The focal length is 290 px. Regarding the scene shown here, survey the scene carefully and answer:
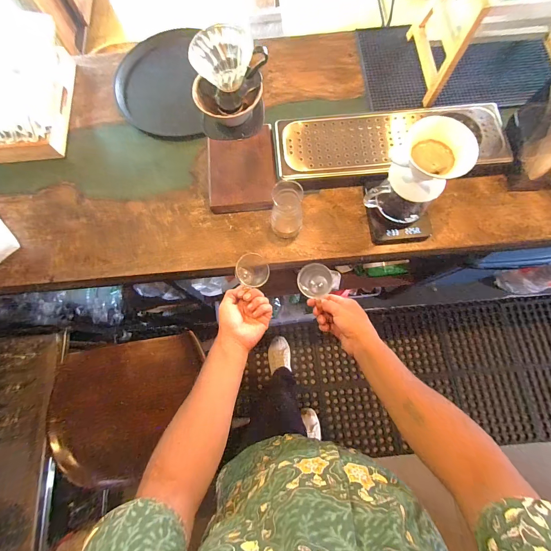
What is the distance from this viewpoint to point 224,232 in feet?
2.241

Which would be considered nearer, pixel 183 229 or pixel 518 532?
pixel 518 532

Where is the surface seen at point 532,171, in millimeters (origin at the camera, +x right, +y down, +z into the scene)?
(580, -235, 658)

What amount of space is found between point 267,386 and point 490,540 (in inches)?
46.46

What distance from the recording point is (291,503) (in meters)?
0.318

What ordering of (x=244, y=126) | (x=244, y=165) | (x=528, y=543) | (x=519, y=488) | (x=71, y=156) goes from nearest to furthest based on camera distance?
1. (x=528, y=543)
2. (x=519, y=488)
3. (x=244, y=126)
4. (x=244, y=165)
5. (x=71, y=156)

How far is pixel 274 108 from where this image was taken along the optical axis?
2.460 feet

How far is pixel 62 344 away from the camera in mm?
1048

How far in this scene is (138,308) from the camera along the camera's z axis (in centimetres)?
139.8

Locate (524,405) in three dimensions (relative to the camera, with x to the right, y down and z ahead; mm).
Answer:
(1235, 645, 1447)

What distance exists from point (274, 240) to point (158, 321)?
1057 millimetres

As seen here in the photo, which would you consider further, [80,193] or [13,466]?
[13,466]

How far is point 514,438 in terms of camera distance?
55.42 inches

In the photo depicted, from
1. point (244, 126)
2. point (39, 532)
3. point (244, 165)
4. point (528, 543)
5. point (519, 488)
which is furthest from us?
point (39, 532)

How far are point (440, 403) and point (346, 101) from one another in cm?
73.2

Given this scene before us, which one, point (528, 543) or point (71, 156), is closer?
point (528, 543)

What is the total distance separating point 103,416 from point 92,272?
0.439 metres

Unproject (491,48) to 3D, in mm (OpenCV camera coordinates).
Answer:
(637, -669, 858)

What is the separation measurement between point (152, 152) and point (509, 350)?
5.854 ft

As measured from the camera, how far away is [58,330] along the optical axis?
40.69 inches

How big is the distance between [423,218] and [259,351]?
1.025 metres

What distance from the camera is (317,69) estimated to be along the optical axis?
768 millimetres

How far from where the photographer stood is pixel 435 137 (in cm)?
51.2
